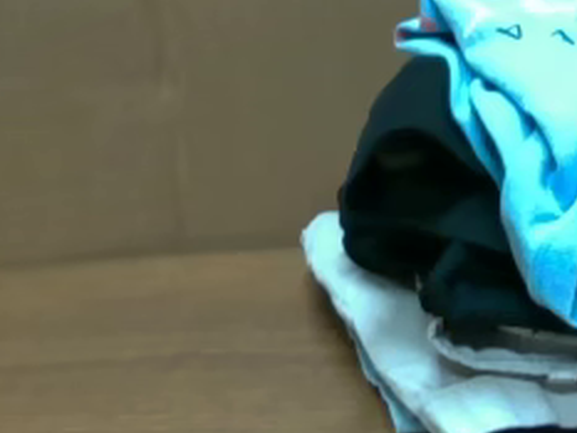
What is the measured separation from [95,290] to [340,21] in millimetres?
263

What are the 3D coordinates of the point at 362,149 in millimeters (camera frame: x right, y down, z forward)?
(33, -30, 381)

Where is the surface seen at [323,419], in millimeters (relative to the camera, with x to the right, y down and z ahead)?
(18, 109, 427)

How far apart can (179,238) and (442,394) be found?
1.054 feet

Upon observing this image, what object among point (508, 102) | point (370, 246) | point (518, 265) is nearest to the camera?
point (518, 265)

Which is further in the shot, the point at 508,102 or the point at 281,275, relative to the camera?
the point at 281,275

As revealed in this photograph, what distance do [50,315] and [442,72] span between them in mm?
322

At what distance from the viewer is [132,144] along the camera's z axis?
0.610 meters

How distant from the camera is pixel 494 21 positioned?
402 mm

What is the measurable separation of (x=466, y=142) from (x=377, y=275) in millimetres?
106

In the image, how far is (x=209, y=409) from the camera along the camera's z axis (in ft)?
1.444

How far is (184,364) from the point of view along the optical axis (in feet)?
1.601

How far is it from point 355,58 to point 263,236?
154 mm

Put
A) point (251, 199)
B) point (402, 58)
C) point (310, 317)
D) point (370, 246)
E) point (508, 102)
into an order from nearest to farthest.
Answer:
point (508, 102), point (370, 246), point (310, 317), point (402, 58), point (251, 199)

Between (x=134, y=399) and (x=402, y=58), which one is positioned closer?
(x=134, y=399)

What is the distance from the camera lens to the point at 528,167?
33.9 cm

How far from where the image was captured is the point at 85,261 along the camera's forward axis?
65.0 centimetres

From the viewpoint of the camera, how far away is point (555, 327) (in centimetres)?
35.3

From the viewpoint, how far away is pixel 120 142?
60.9 cm

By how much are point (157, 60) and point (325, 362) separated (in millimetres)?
254

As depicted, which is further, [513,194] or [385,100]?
[385,100]

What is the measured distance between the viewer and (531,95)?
0.354m

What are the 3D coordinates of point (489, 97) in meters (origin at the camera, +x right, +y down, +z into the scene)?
(0.087, -0.052, 0.372)
